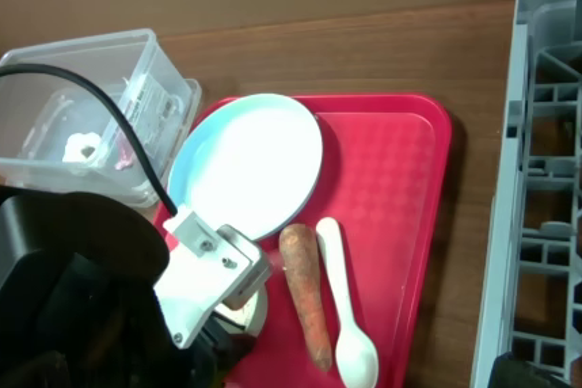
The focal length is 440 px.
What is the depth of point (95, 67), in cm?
60.4
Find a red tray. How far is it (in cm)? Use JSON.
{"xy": [387, 132], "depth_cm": 43.4}
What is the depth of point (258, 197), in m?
0.463
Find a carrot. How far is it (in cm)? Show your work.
Position in the image: (300, 253)
Opposite edges: (294, 224), (318, 368)
Span in the image = √((318 - 294)² + (368 - 224)²) = 146 px
Actual span ≈ 12.3 cm
Distance = focal length × actual span / span in the image = 440 × 12.3 / 146 = 37.1 cm
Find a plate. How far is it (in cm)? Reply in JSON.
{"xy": [248, 160], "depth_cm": 49.0}
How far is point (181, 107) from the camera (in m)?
0.552
